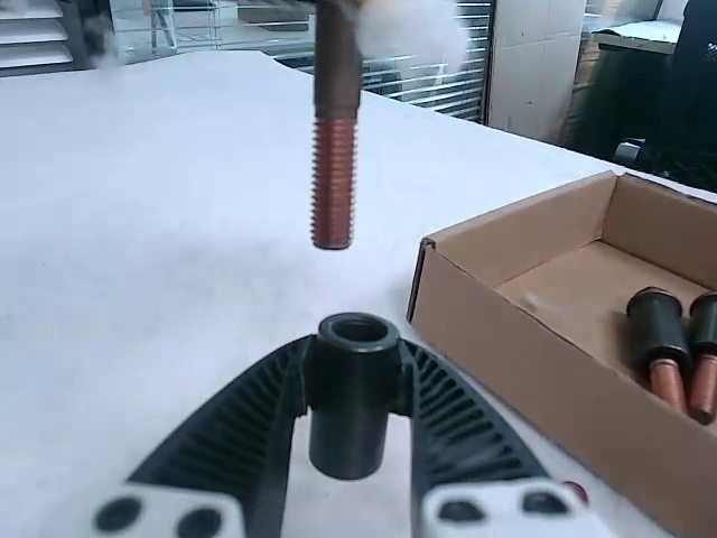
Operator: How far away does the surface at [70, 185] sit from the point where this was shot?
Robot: about 0.293m
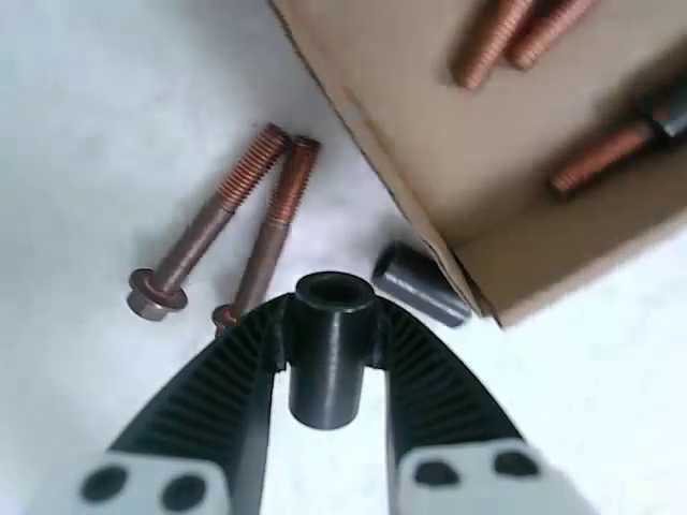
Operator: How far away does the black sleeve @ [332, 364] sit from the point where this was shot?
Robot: about 0.118m
